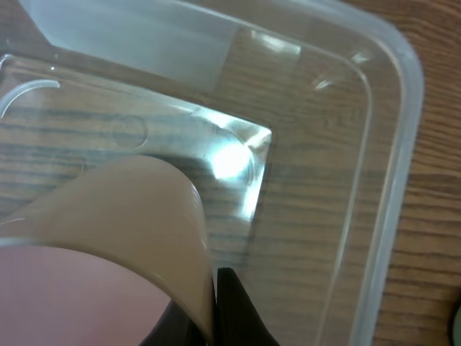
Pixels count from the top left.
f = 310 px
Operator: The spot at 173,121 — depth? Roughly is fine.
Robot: ~18 cm
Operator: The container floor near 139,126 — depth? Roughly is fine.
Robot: ~17 cm
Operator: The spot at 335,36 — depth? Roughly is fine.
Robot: ~9 cm
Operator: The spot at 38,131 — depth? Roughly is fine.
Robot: ~16 cm
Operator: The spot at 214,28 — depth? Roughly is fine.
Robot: ~10 cm
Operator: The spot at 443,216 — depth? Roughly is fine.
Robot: ~20 cm
